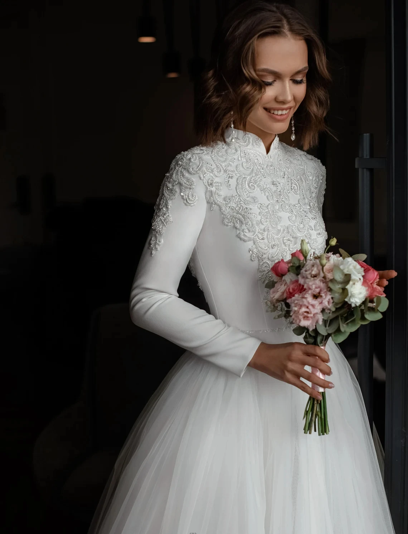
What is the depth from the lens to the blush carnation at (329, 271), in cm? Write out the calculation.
Edges: (328, 262), (328, 280)
True span parallel to the image plane ≈ 3.7 cm
Span in the image = 280 − 262 = 18 px
Focal length ≈ 590 px
Depth = focal length × true span / span in the image = 590 × 3.7 / 18 = 121.3 cm
